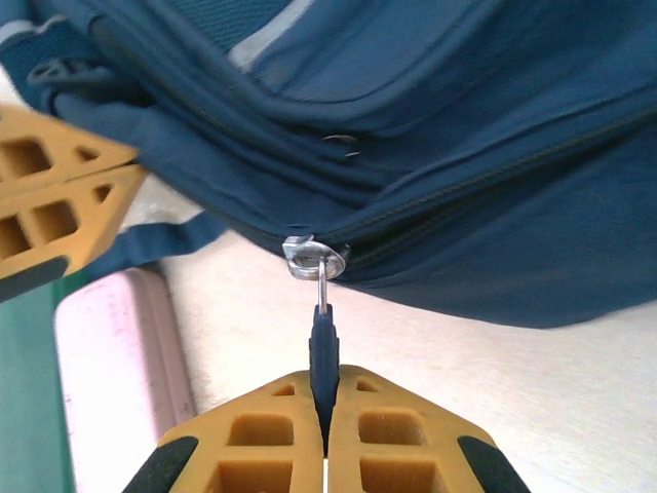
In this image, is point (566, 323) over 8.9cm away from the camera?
yep
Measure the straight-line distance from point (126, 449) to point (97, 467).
roughly 2.7cm
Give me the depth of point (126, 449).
roughly 20.8cm
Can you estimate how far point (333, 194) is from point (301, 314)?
roughly 9.0cm
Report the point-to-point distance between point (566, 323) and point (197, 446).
roughly 13.6cm
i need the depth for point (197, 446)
roughly 6.1cm
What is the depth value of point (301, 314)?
roughly 19.9cm
